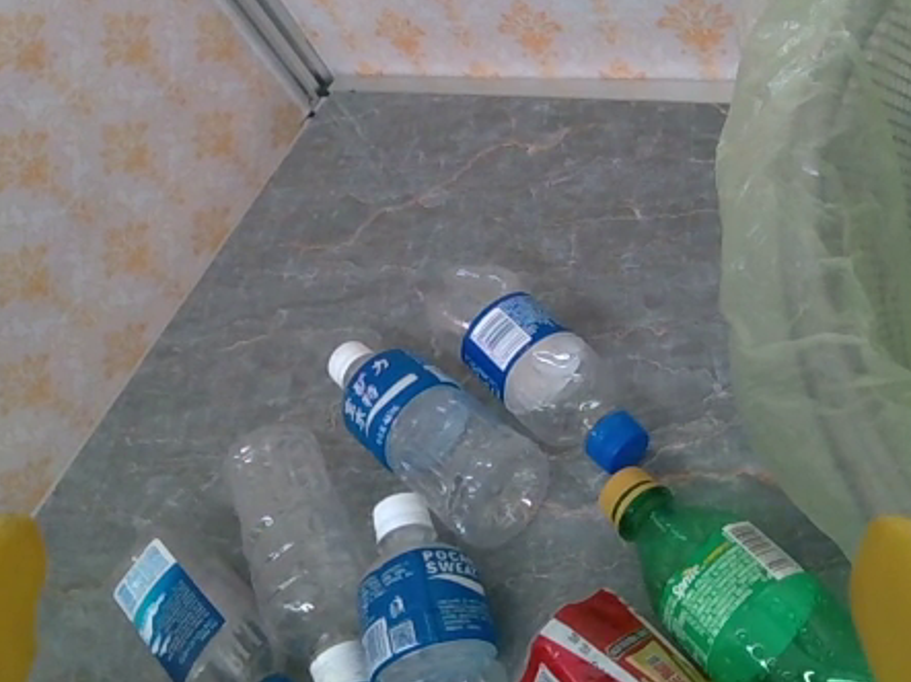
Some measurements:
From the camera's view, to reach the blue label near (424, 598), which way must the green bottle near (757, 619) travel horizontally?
left
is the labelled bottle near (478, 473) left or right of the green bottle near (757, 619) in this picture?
left
